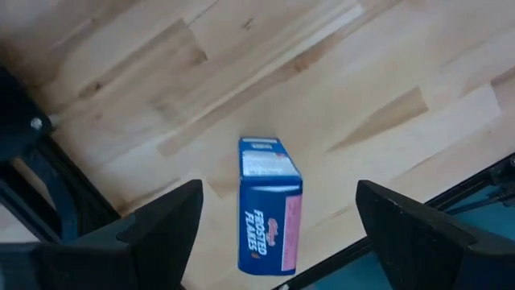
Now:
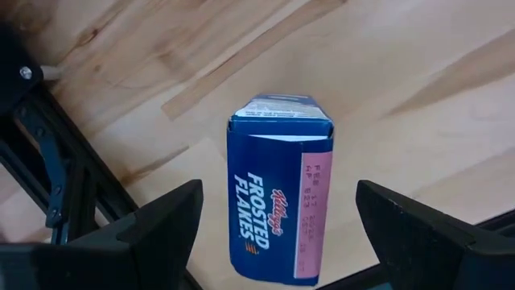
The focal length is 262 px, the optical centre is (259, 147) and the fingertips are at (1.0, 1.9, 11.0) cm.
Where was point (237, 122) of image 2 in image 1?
[246, 180]
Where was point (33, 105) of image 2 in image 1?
[39, 151]
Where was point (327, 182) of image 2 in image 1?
[300, 212]
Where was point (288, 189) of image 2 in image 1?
[278, 218]
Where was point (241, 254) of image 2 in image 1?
[248, 259]
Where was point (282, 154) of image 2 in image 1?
[274, 198]
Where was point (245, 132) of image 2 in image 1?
[250, 186]
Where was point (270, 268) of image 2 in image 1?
[267, 266]
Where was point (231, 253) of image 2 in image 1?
[240, 260]
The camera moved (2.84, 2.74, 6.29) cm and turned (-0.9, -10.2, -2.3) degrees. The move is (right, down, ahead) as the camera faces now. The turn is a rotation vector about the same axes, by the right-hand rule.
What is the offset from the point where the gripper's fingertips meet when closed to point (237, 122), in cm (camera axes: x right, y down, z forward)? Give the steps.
Same point in image 1: (246, 180)
Lens distortion: small
With the camera's turn undone = (246, 180) rotated by (0.9, 10.2, 2.3) degrees = (292, 176)
Shift in x = 292 - 237 = 55 px
Pixels from centre = 292 - 259 = 33 px
Depth = (focal length * move right - pixels from centre * move ahead) / shift = (262 * 2.84 - 33 * 6.29) / 55 = (744.08 - 207.57) / 55 = 536.51 / 55 = 9.8 cm
Right of the camera = (x - centre x) * depth / focal length = (237 - 259) * 9.8 / 262 = -0.8 cm
Down from the camera = (y - centre y) * depth / focal length = (122 - 147) * 9.8 / 262 = -0.9 cm
Offset = (right, down, depth) - fingertips = (-0.8, -0.9, 9.8) - (1.0, 1.9, 11.0) = (-1.8, -2.8, -1.2) cm
Is that point where the fingertips would close? no
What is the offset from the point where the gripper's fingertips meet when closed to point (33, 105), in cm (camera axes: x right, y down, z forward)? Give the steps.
Same point in image 1: (39, 151)
Lens distortion: small
With the camera's turn undone = (39, 151) rotated by (0.9, 10.2, 2.3) degrees = (109, 140)
Shift in x = 109 - 33 = 76 px
Pixels from centre = 109 - 259 = -150 px
Depth = (focal length * move right - pixels from centre * move ahead) / shift = (262 * 2.84 - (-150) * 6.29) / 76 = (744.08 - (-943.5)) / 76 = 1687.58 / 76 = 22.2 cm
Right of the camera ≈ -19.5 cm
Down from the camera ≈ -3.6 cm
Offset = (right, down, depth) - fingertips = (-19.5, -3.6, 22.2) - (1.0, 1.9, 11.0) = (-20.5, -5.5, 11.2) cm
Is that point where the fingertips would close? no
